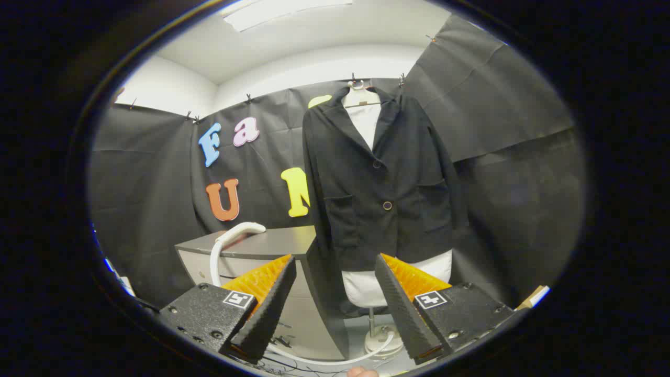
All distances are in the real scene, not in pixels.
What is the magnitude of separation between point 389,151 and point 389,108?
0.574 ft

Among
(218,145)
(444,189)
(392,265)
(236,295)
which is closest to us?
(236,295)

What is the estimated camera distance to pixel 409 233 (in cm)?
43.0

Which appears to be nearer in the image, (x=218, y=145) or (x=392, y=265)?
(x=392, y=265)

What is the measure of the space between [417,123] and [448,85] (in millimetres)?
437

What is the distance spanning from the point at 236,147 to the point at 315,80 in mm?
868

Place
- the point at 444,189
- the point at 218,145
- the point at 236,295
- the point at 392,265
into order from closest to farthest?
the point at 236,295 < the point at 392,265 < the point at 444,189 < the point at 218,145

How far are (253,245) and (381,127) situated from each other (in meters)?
0.561

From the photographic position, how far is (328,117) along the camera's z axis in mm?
505

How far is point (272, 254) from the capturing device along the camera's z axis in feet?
1.190

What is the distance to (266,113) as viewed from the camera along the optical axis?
3.337ft

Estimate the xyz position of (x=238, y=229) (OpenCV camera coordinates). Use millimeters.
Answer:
(-353, 150, 497)

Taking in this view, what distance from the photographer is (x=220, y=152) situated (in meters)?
1.001

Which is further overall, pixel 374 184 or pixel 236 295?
pixel 374 184

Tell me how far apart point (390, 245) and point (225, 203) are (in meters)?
1.094

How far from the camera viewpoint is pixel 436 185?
0.430 meters

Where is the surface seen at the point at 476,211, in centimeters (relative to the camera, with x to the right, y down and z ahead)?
(65.0, 10.9, 60.1)

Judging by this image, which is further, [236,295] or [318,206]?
[318,206]

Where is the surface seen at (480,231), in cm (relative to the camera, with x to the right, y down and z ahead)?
(67.4, 22.2, 57.0)

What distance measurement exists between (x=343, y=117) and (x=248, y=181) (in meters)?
0.815

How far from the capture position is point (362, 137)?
45.6cm

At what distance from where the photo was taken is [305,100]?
100.1 cm

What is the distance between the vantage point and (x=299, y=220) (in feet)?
3.246
